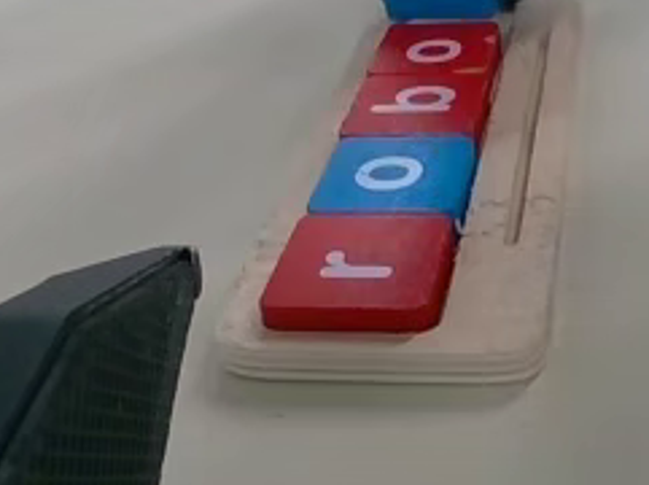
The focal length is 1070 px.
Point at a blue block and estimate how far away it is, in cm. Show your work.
Position in the image: (378, 176)
Opposite edges: (326, 171), (471, 179)
Apparent size = √((471 - 326)² + (179 - 171)²) = 145 px
Actual size ≈ 3.1 cm
Depth = focal length × actual size / apparent size = 1070 × 3.1 / 145 = 22.9 cm
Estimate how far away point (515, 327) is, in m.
0.176
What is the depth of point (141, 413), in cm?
8.5
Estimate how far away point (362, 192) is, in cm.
21.0
